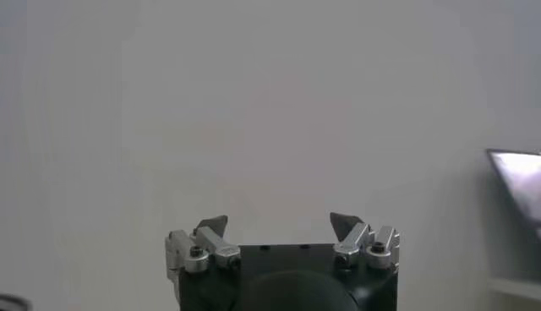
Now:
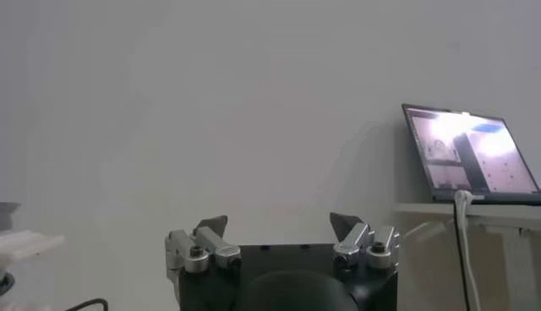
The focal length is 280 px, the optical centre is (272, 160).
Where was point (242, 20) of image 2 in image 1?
[290, 65]
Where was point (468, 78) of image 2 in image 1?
out of view
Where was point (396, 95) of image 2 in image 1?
[475, 138]
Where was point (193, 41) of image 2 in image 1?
[239, 91]
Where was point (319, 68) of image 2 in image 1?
[378, 111]
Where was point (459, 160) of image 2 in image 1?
out of view
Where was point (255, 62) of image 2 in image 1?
[306, 109]
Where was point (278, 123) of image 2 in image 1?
[334, 177]
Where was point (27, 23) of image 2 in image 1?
[79, 84]
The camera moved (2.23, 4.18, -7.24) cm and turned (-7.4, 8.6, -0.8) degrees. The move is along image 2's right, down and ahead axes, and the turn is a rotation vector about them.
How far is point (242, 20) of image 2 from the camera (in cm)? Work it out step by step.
Same point in image 1: (290, 65)
Lens distortion: small
Corrected for the turn = (290, 65) rotated by (7.4, -8.6, 0.8) degrees = (249, 22)
Shift in x = 249 - 242 = 7 px, too small to triangulate
Estimated depth ≈ 57.7 cm
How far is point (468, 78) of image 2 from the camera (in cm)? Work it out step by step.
Same point in image 1: out of view, so can't triangulate
Estimated depth ≈ 72.4 cm
